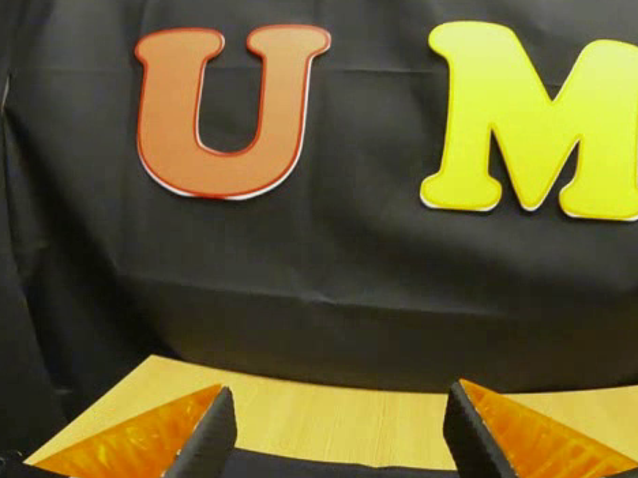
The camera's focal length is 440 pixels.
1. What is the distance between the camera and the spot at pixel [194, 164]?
Approx. 66 cm.
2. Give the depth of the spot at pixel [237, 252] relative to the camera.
Approx. 67 cm.
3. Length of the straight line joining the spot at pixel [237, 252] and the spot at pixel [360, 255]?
Approx. 19 cm.
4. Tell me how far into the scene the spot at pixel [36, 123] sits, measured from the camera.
Approx. 65 cm.
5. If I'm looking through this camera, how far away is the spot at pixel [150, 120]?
Approx. 65 cm.
